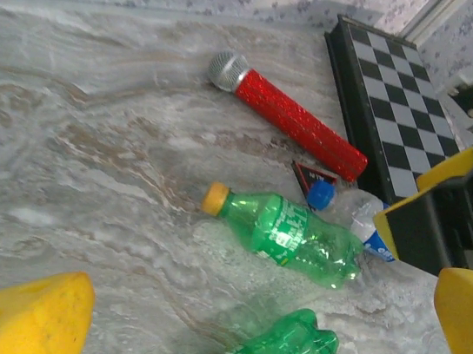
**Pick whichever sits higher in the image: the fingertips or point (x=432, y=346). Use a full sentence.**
In the image, the fingertips appear higher than point (x=432, y=346).

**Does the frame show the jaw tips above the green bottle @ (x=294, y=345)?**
Yes.

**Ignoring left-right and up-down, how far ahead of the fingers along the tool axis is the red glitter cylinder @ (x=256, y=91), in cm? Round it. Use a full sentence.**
Projected onto the approach axis, the distance from the fingertips to the red glitter cylinder @ (x=256, y=91) comes to 33 cm.

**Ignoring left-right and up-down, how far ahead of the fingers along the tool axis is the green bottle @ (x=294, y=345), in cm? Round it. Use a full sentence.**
Projected onto the approach axis, the distance from the fingertips to the green bottle @ (x=294, y=345) comes to 10 cm.

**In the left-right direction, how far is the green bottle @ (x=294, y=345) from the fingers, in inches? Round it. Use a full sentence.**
The lateral shift required before the jaws line up with the green bottle @ (x=294, y=345) is 1 in to the right.

